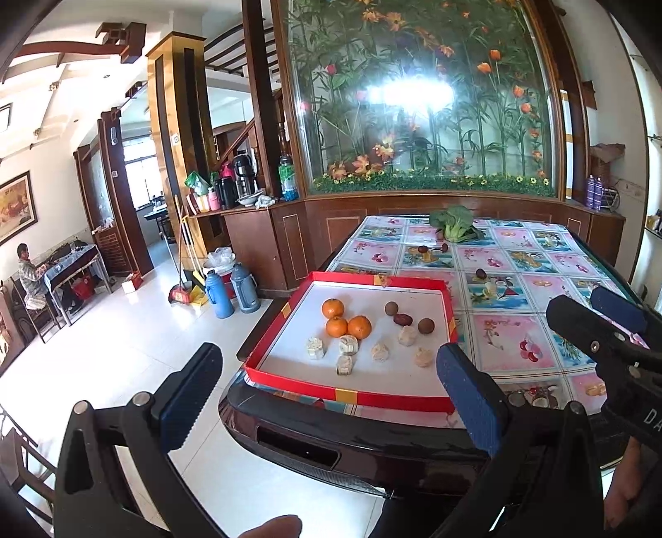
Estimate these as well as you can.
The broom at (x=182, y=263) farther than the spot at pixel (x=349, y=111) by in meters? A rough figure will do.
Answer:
0.8
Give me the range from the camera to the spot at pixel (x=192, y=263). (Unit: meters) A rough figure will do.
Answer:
2.1
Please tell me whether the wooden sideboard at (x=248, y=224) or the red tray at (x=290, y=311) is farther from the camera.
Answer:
wooden sideboard
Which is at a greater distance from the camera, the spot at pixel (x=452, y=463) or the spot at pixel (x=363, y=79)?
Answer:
spot at pixel (x=363, y=79)
